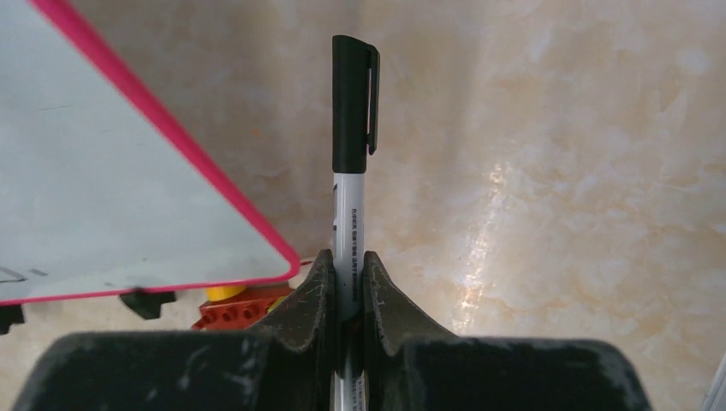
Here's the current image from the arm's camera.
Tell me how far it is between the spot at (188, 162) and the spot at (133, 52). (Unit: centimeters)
about 17.2 centimeters

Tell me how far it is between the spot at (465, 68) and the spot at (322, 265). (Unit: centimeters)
about 15.4 centimeters

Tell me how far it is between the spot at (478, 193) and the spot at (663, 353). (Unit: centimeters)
about 14.8 centimeters

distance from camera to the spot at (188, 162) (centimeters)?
about 14.2 centimeters

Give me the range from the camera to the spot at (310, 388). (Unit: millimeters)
about 51 millimeters

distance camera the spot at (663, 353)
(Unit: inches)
about 8.8 inches

